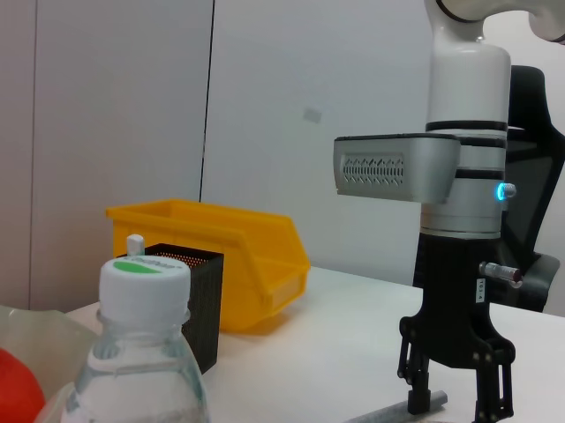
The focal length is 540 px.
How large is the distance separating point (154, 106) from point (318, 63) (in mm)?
279

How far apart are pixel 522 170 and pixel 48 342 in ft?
5.11

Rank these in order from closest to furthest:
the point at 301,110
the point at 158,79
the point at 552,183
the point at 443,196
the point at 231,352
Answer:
the point at 443,196 → the point at 231,352 → the point at 158,79 → the point at 301,110 → the point at 552,183

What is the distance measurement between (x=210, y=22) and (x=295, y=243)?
1.490ft

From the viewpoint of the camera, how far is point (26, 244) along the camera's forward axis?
0.61 m

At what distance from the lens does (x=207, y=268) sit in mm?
472

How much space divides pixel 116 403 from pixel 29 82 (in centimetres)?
49.4

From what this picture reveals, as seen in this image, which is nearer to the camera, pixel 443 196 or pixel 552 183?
pixel 443 196

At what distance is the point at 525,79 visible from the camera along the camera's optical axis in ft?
5.38

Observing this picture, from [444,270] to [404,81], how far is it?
21.99 inches

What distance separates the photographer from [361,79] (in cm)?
87.4

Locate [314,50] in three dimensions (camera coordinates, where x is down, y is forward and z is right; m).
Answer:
(-0.269, 0.886, 0.063)

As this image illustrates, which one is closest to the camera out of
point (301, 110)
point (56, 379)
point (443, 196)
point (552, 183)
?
point (443, 196)

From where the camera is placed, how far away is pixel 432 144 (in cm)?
33.4

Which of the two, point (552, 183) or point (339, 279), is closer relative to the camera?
point (339, 279)

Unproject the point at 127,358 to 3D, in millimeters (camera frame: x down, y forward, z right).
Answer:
(51, 190, -52)

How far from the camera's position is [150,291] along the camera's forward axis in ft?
0.60

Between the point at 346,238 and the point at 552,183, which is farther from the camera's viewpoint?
the point at 552,183

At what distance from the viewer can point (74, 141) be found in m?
0.66

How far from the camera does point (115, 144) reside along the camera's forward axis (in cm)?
72.9

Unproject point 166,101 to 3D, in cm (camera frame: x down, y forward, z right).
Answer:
(-17.2, 82.8, -16.9)

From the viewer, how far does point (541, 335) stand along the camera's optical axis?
0.69 meters

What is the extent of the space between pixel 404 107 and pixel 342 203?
18.7cm
